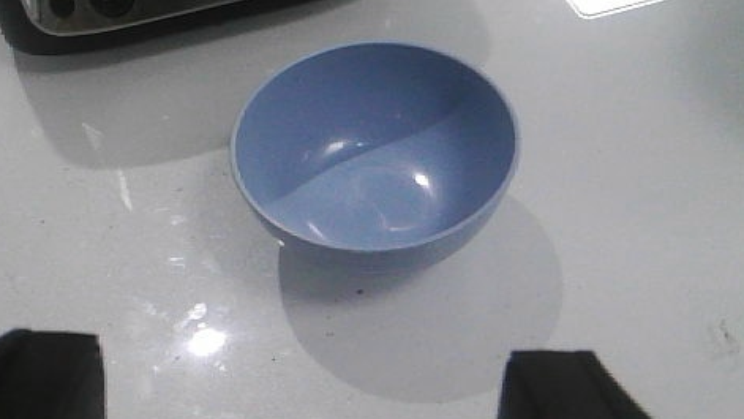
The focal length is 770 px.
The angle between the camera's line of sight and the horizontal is 51 degrees.
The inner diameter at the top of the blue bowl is 12.9 centimetres.
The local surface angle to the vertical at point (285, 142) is 23 degrees.
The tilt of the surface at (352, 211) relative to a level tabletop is 5 degrees.
